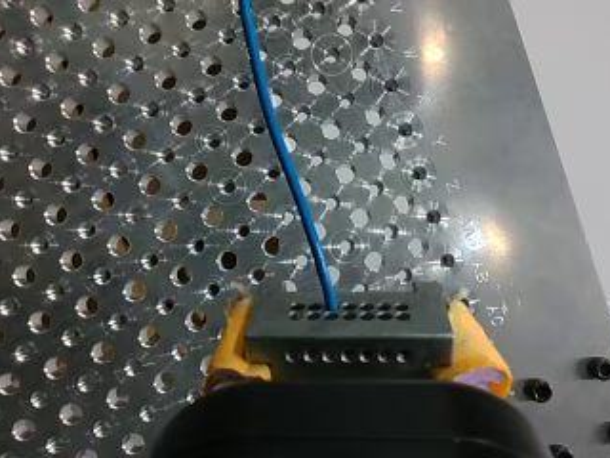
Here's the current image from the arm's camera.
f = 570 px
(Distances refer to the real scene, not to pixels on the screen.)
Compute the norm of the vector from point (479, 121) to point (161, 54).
Approximately 0.139 m.
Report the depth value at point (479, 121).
The depth is 0.248 m.
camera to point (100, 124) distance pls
I'd estimate 0.247 m.
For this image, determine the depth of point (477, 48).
I'd estimate 0.249 m.
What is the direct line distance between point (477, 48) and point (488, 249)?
I'd say 0.088 m.
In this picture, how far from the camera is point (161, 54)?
I'd say 0.248 m.
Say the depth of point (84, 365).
Around 0.243 m.
